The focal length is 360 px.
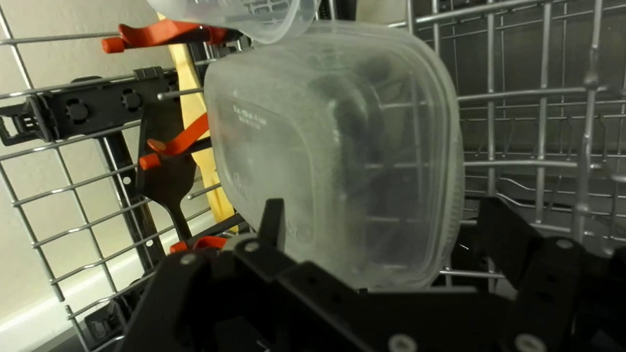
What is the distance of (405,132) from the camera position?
161mm

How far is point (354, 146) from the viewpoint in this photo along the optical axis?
0.16m

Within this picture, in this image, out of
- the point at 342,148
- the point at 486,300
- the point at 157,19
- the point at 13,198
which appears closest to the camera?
the point at 486,300

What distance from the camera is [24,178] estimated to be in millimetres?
417

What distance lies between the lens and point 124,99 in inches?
14.22

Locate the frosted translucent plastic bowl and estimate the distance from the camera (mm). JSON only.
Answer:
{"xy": [333, 147], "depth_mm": 155}

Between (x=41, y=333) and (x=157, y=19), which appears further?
(x=157, y=19)

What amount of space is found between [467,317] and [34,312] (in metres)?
0.50

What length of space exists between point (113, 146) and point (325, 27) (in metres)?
0.27

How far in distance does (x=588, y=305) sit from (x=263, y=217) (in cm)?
11.2

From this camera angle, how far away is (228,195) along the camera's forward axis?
274 mm

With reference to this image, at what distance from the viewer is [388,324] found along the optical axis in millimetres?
75

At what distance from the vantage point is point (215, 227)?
0.34 meters

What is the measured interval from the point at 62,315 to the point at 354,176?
16.35 inches

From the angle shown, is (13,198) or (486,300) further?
(13,198)

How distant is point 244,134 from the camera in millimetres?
224

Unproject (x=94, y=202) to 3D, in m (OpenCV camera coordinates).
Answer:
(-0.287, 0.033, 0.466)

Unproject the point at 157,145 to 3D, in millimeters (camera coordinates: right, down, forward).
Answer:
(-121, -24, 276)
